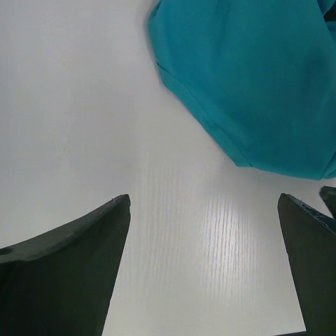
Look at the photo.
Q1. Left of the end effector or right of it, where's the teal t-shirt at pixel (260, 84)? Reply in plain English.
A1. The teal t-shirt at pixel (260, 84) lies to the gripper's right.

Q2. How far ahead along the tool axis is the teal t-shirt at pixel (260, 84) from the TCP in meters? Reply in plain English.
A2. In the gripper's forward direction, the gap from the tips to the teal t-shirt at pixel (260, 84) measures 0.187 metres.

